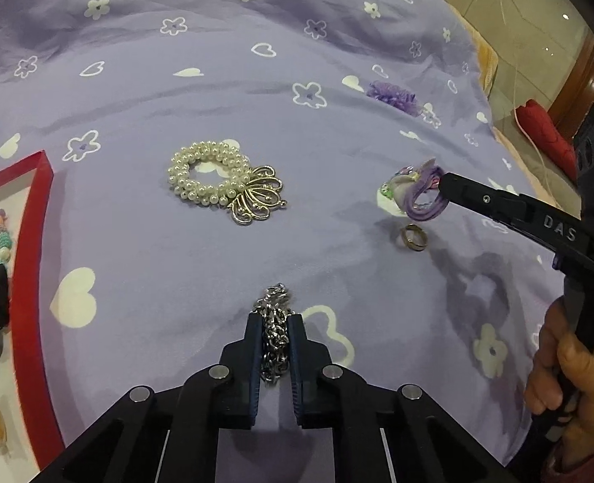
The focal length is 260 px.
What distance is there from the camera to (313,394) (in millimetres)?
70

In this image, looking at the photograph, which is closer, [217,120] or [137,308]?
[137,308]

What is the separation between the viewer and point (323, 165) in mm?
212

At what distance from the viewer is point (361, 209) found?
0.645ft

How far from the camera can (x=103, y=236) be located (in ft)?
0.43

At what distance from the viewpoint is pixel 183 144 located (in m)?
0.19

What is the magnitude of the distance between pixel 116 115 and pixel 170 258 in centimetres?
18.0

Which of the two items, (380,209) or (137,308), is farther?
(380,209)

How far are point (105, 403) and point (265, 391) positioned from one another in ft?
0.27

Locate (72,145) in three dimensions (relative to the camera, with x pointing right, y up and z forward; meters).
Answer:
(-0.210, 0.097, 0.166)

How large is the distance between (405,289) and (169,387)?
151mm

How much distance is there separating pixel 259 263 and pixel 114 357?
0.10m

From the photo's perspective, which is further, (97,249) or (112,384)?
(97,249)

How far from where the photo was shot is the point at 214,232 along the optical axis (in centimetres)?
15.3

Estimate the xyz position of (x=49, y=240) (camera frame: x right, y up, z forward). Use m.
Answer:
(-0.167, 0.004, 0.117)

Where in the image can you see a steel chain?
(275, 333)

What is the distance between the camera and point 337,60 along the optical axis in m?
0.36

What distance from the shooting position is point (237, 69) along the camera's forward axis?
26.4 cm
